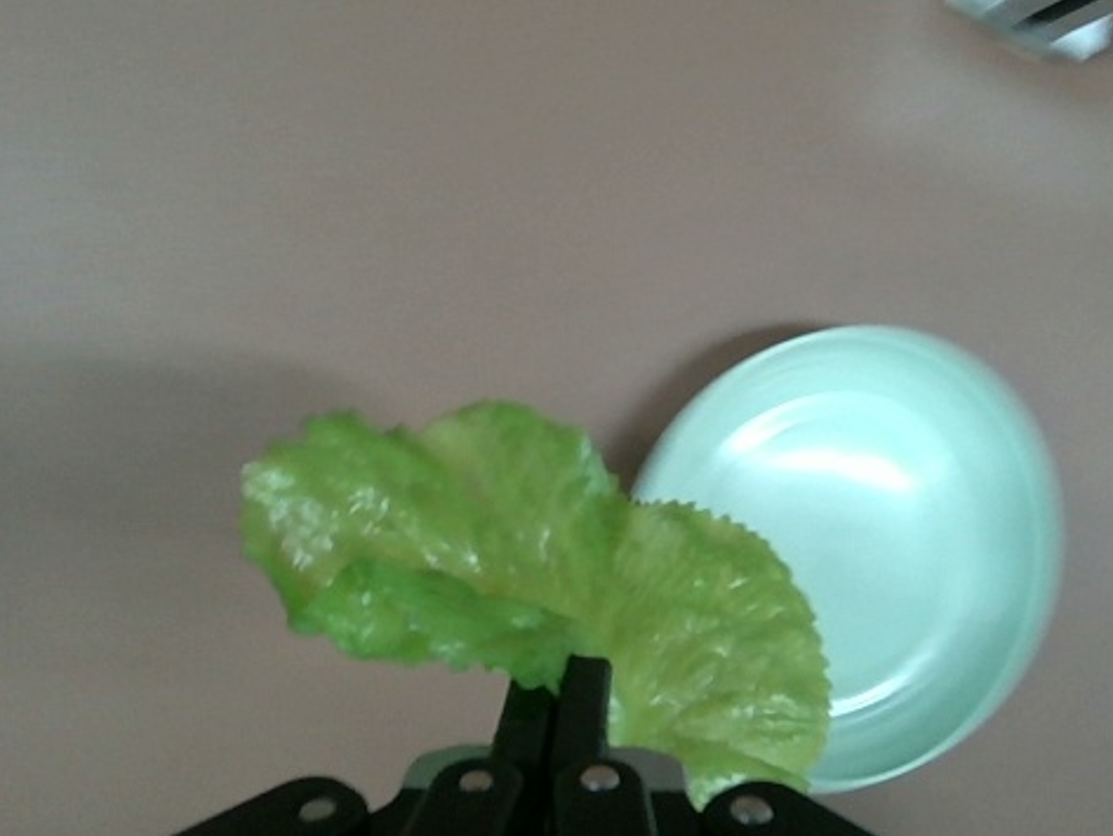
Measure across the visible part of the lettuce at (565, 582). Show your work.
Actual size ≈ 13.6 cm
Edge pixels: (262, 459), (827, 689)
Apparent size = √((827 - 262)² + (689 - 459)²) = 610 px
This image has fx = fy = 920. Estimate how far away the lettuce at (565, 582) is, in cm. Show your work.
Depth = focal length · actual size / apparent size = 920 · 13.6 / 610 = 20.5 cm
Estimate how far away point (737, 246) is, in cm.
39.3
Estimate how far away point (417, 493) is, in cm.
19.3
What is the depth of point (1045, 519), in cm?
40.8
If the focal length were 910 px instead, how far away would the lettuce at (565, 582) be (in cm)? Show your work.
Depth = focal length · actual size / apparent size = 910 · 13.6 / 610 = 20.3 cm
